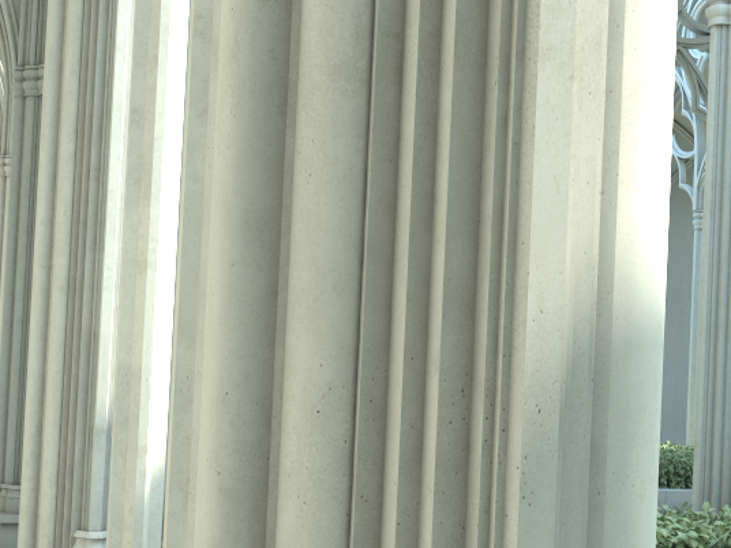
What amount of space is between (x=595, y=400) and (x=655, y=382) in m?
0.12

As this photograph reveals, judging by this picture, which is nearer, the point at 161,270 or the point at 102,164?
the point at 161,270

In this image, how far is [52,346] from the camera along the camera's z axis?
5.90 metres

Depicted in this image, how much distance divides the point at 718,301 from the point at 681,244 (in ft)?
67.4

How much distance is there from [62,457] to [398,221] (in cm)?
466

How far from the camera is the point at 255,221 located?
1586mm

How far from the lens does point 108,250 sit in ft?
19.0

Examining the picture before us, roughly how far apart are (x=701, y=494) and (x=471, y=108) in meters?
6.10

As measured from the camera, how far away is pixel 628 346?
1646 mm

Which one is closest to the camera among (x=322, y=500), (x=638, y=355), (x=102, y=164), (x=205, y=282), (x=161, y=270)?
(x=322, y=500)

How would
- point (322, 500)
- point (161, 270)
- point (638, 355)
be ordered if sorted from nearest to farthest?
1. point (322, 500)
2. point (638, 355)
3. point (161, 270)

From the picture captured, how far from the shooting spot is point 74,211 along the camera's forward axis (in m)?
5.94

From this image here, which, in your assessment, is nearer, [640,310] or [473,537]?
[473,537]

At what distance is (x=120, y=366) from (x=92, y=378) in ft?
4.56

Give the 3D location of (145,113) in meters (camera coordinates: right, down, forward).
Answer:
(-0.79, -0.58, 4.52)

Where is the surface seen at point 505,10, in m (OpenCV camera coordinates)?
(0.17, -0.31, 1.44)

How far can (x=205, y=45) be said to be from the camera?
3306 mm

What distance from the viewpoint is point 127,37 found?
5.92 metres

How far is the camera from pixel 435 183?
1.48 meters

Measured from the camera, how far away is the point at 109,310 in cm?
578

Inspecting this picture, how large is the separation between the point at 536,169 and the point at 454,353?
236mm

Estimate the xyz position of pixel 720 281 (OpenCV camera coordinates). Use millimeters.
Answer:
(2137, 42, 7152)

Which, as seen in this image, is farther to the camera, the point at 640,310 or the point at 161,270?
the point at 161,270
